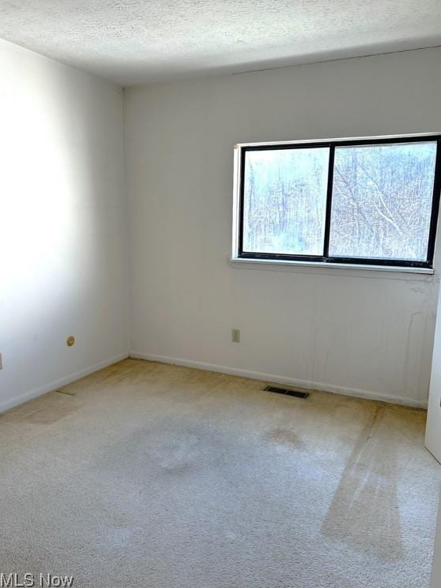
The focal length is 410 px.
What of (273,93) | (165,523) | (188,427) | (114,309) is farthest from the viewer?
(114,309)

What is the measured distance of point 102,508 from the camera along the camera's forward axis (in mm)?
1966

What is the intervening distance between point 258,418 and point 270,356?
77 cm

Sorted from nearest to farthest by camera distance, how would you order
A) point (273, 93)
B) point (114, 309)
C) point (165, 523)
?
point (165, 523)
point (273, 93)
point (114, 309)

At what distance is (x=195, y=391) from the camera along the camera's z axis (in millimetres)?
3383

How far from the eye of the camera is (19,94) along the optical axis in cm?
290

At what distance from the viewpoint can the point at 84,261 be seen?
361cm

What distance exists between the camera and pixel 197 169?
3648 mm

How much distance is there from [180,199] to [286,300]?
132 cm

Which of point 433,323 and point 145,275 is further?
point 145,275

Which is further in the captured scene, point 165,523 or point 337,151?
point 337,151

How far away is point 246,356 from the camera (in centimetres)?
370

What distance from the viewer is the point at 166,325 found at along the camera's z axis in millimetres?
3998

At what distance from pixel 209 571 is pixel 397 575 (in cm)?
73

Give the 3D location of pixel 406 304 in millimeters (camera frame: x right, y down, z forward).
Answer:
(1375, 76, 3065)

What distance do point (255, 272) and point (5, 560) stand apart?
2554 millimetres

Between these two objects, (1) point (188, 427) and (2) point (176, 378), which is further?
(2) point (176, 378)

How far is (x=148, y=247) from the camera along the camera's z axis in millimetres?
3966

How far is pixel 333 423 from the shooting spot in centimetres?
286

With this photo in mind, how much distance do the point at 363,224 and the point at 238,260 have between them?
41.7 inches

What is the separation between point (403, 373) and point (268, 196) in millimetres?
1759

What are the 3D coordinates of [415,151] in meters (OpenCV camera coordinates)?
(1.40, -1.02, 2.98)

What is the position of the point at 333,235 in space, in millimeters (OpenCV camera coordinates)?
(896, -462, 3293)
